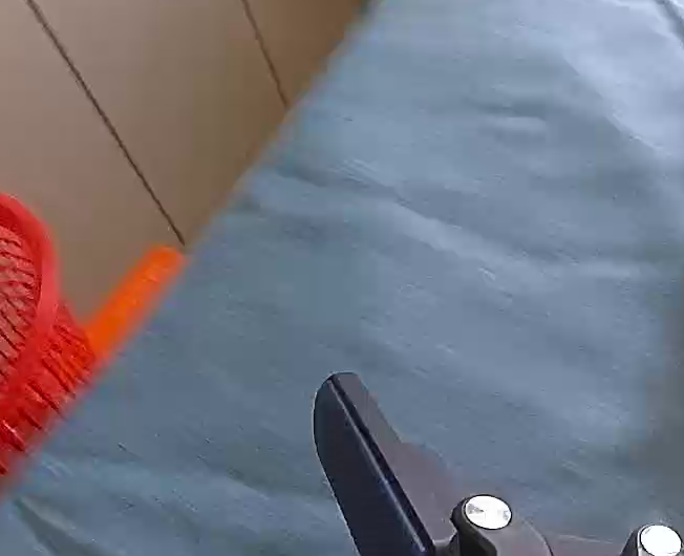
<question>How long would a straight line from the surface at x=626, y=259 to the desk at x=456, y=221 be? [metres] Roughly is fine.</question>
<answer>About 0.06 m, straight-line.</answer>
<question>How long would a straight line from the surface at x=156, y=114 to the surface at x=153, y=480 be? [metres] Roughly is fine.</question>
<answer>About 0.91 m, straight-line.</answer>
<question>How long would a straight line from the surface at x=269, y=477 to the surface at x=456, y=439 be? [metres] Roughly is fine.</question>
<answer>About 0.06 m, straight-line.</answer>
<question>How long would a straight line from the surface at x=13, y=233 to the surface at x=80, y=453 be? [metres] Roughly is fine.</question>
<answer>About 0.16 m, straight-line.</answer>
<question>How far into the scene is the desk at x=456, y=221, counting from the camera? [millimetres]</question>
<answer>Approximately 224 mm.</answer>
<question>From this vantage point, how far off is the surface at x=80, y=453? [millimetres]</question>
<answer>Close to 196 mm.</answer>
